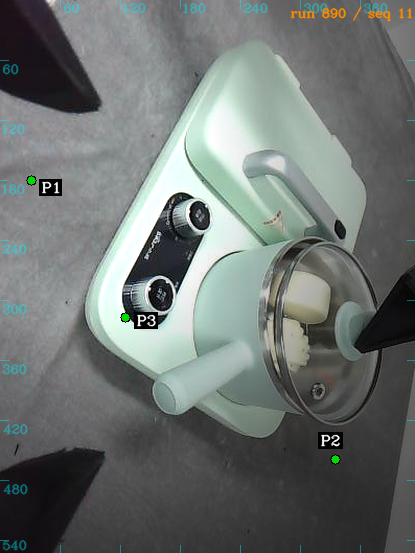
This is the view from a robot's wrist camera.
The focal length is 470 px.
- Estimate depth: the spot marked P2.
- approximately 0.646 m
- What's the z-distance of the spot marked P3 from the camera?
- approximately 0.378 m
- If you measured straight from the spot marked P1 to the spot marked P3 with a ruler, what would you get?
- approximately 0.140 m
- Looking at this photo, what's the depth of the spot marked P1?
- approximately 0.394 m
